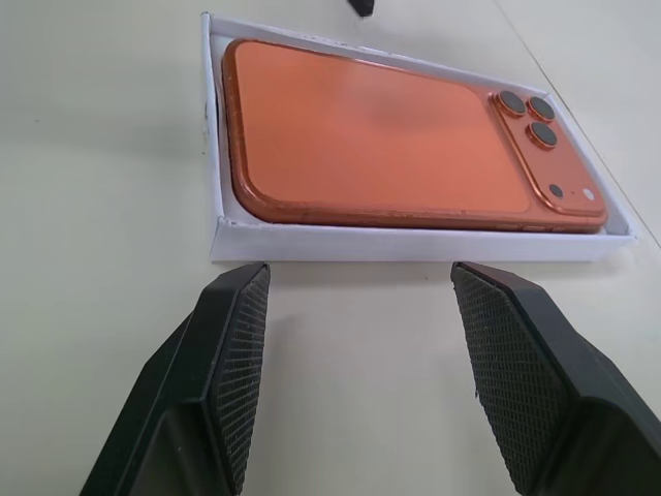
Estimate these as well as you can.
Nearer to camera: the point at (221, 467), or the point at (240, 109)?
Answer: Closer: the point at (221, 467)
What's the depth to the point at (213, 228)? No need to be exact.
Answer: I'd say 11 cm.
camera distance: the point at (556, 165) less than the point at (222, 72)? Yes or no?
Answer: no
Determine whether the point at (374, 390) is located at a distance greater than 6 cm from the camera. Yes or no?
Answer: yes
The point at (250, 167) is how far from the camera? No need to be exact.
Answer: Somewhere near 12 cm.
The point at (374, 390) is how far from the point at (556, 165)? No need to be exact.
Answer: Close to 14 cm.
